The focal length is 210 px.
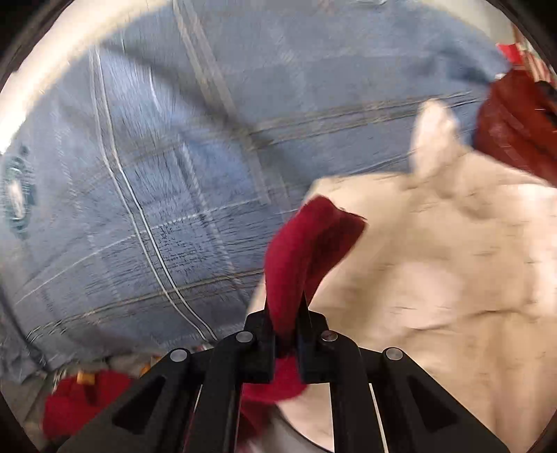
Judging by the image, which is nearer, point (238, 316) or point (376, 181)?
point (376, 181)

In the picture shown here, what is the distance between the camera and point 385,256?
0.165 metres

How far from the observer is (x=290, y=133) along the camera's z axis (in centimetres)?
17.4

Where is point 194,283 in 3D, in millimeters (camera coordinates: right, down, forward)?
(-89, 47, 201)

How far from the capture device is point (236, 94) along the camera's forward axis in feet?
0.513

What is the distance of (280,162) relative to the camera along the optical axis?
0.176 metres

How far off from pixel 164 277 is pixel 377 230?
207 millimetres

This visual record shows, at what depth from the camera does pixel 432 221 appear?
154 millimetres

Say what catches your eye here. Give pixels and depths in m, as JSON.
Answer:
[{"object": "cream cloth", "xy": [453, 279], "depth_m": 0.138}]

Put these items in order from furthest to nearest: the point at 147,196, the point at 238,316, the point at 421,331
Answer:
the point at 238,316 → the point at 147,196 → the point at 421,331

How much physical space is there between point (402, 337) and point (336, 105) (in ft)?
0.724

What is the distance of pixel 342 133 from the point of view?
0.604 ft

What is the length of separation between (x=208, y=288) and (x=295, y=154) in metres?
0.154

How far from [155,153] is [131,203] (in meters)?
0.054

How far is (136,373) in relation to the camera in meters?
0.214

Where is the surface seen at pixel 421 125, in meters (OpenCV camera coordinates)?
(0.172, -0.137, 0.199)

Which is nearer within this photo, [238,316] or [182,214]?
[182,214]

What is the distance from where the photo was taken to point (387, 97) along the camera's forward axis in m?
0.181
